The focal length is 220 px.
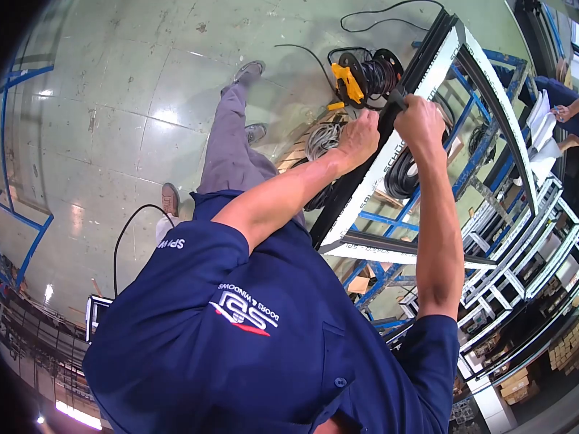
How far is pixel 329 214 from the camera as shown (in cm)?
55.3

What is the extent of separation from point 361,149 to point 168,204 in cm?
122.4

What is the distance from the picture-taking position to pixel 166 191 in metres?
1.24

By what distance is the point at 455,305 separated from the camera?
0.24m

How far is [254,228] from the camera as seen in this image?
0.31 m

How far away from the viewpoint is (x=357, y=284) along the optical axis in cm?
215.7

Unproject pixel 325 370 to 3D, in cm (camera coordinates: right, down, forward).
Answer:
(2.8, 13.7, 16.2)

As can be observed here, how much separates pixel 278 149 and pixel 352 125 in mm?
935

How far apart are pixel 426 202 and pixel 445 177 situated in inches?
1.89

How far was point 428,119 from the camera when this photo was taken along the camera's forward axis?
267 millimetres

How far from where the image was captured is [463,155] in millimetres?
1526

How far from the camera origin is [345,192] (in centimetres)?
50.5

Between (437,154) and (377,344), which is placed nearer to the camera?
(377,344)

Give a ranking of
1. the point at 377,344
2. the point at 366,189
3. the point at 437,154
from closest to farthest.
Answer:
the point at 377,344 → the point at 437,154 → the point at 366,189

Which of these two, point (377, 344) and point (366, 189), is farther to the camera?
point (366, 189)

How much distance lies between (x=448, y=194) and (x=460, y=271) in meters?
0.12

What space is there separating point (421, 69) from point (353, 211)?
1.257ft

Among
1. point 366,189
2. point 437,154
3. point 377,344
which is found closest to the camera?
point 377,344

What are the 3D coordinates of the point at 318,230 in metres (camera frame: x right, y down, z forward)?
(0.078, 0.036, 0.587)

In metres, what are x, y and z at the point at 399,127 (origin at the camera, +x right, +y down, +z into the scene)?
(0.171, -0.145, 0.302)

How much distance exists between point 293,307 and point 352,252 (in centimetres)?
45.8

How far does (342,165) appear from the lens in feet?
1.29

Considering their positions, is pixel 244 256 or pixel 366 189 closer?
pixel 244 256
